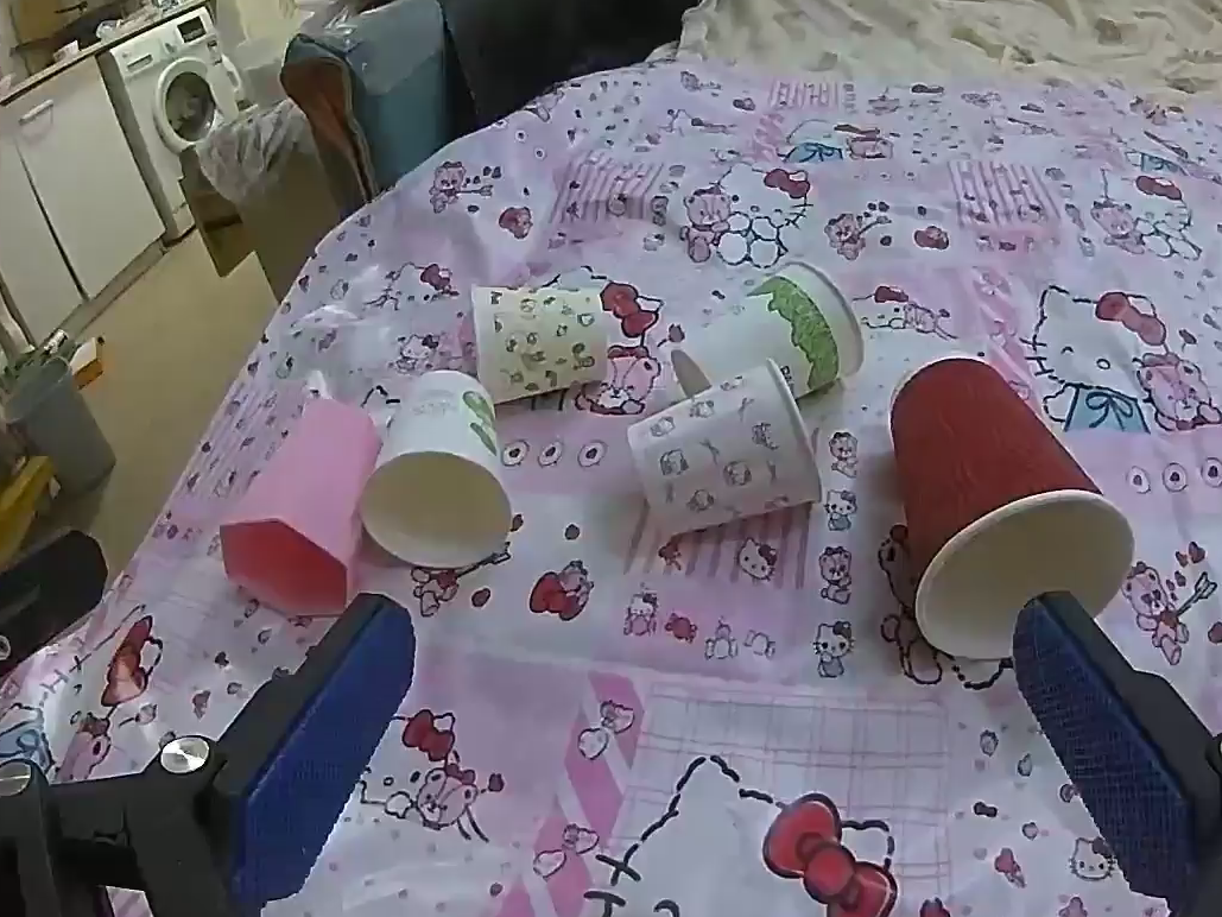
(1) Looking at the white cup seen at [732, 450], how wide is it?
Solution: approx. 0.072 m
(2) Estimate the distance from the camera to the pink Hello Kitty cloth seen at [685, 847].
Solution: approx. 0.215 m
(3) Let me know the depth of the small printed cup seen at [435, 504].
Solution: approx. 0.309 m
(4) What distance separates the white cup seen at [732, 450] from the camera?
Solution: approx. 0.302 m
